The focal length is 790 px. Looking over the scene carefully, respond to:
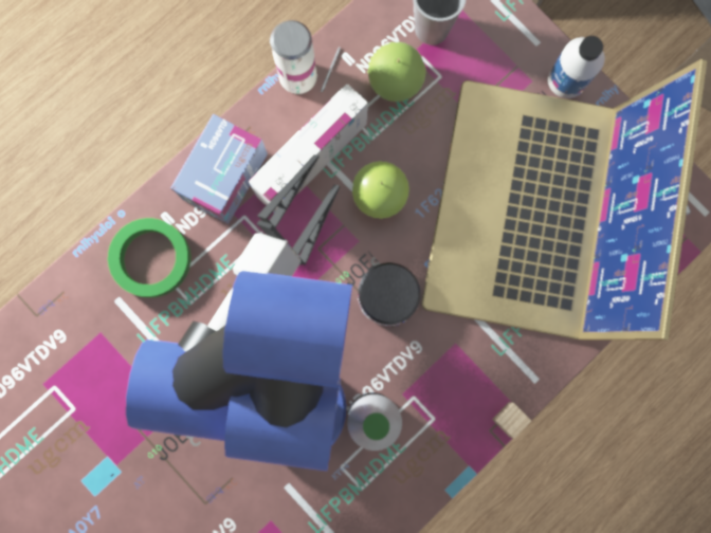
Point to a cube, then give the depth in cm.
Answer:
[511, 420], 104.8 cm

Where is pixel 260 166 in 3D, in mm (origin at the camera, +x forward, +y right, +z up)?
(1124, -133, 141)

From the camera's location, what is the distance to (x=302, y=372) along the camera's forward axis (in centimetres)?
76.0

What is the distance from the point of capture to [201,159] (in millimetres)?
1051

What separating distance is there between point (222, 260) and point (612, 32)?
1324mm

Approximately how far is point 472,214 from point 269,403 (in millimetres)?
439

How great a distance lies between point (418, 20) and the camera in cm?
108.1

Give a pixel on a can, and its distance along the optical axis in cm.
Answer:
[294,56], 100.7 cm

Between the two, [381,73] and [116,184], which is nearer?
[381,73]

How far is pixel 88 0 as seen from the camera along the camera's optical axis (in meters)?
1.971

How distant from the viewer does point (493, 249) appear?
3.603 ft

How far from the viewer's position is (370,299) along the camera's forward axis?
1.066 meters

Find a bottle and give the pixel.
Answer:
(374, 421)

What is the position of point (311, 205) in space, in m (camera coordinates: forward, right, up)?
(1.117, -0.062, 0.085)

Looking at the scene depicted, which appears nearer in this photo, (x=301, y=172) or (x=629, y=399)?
(x=301, y=172)

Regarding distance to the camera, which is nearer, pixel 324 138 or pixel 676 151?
pixel 676 151

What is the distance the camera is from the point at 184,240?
1.090 metres

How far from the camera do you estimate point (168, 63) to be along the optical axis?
1.951 metres

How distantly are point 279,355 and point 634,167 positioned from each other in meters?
0.561

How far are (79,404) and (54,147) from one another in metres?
1.026
